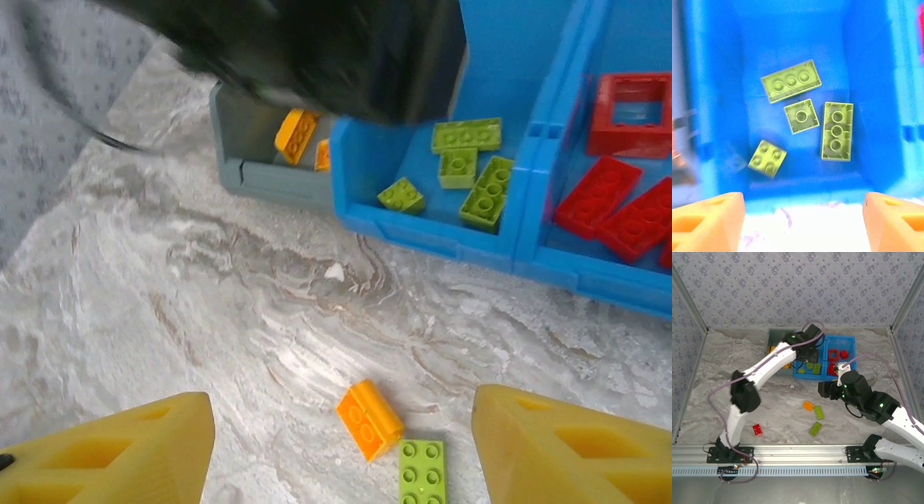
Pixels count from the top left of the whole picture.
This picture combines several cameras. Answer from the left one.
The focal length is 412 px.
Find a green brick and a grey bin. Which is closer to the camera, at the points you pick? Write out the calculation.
Green brick: at (421, 466), depth ≈ 28.3 cm
Grey bin: at (261, 177), depth ≈ 41.6 cm
Compare the depths: 28.3 < 41.6
Closer to the camera: green brick
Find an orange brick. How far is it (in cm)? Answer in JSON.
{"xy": [370, 421], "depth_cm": 30.0}
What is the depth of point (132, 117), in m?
0.661
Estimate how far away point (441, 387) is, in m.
0.319
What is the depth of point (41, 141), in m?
0.667
